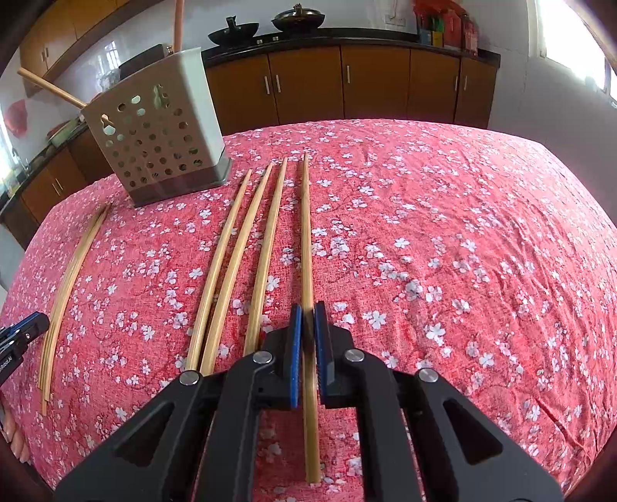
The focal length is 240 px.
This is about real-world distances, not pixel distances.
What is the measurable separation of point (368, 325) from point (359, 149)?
0.208m

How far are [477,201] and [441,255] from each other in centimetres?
9.4

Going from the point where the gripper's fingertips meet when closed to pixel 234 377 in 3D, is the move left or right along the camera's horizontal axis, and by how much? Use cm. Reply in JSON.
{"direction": "left", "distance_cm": 2.4}

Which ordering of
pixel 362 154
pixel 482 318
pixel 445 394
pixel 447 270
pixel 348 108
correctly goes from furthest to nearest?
pixel 348 108 → pixel 362 154 → pixel 447 270 → pixel 482 318 → pixel 445 394

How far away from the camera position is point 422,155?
24.4 cm

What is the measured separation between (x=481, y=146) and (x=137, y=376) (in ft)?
1.558

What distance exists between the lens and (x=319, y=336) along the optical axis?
0.289 feet

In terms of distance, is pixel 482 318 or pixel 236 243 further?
pixel 236 243

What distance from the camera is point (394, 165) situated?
0.230m

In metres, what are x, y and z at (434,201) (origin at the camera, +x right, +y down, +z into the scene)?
(0.113, -0.044, 0.189)

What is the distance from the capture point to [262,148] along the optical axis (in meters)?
0.278

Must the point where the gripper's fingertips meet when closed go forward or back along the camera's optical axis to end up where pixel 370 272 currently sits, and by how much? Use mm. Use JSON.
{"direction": "forward", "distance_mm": 19}

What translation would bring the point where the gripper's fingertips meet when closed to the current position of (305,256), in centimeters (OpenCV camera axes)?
(-0.3, -3.3, 2.8)

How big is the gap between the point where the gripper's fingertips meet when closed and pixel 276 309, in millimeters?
22

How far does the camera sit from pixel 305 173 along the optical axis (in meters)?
0.223

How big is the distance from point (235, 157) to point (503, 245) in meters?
0.300

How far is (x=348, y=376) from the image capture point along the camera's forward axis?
7.0 centimetres

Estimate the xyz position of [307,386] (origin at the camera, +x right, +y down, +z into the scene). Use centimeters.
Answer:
(0.0, 6.7, 10.4)

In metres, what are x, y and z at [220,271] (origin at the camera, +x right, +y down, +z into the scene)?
(-0.061, 0.014, 0.160)

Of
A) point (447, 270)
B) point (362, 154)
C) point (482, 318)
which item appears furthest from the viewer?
point (362, 154)

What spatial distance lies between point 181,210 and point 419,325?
8.98 inches

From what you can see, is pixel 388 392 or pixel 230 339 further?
pixel 230 339

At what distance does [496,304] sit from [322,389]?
0.131 m

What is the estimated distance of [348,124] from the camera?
0.308m

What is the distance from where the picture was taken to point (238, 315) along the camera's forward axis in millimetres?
137

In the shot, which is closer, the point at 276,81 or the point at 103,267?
the point at 103,267

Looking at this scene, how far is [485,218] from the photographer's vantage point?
0.557 ft
